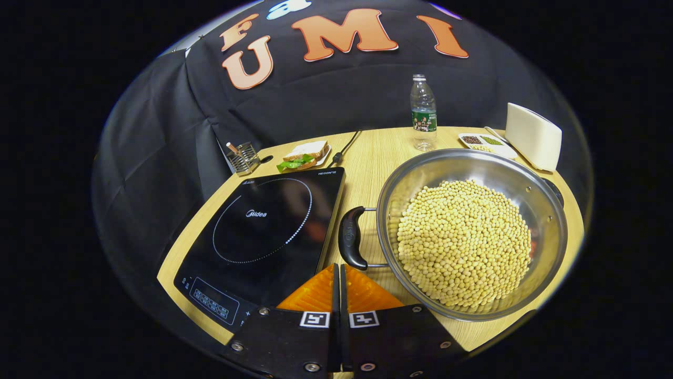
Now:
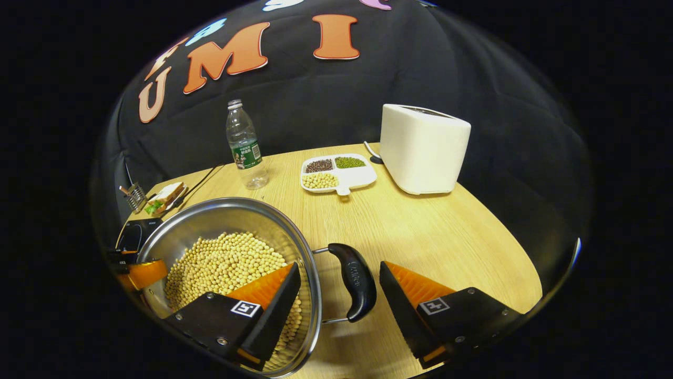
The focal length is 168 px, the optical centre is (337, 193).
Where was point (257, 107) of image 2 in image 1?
[394, 84]
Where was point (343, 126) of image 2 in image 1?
[466, 111]
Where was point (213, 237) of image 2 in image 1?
[436, 185]
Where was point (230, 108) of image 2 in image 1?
[416, 80]
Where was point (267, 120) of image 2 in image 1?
[405, 97]
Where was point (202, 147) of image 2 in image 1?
[331, 115]
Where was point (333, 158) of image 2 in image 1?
[477, 136]
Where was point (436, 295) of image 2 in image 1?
on the gripper
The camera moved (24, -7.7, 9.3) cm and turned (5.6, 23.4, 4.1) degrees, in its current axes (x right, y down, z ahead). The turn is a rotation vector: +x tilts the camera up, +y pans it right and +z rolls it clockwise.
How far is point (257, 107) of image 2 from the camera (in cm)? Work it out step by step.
Same point in image 1: (394, 84)
Lens distortion: too large to triangulate
Depth by eye ≈ 45.0 cm
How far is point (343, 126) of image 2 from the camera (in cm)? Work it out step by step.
Same point in image 1: (466, 111)
Lens distortion: too large to triangulate
Depth by eye ≈ 54.3 cm
